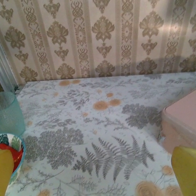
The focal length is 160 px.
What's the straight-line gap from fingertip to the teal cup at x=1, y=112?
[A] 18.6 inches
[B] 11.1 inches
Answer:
[B] 11.1 inches
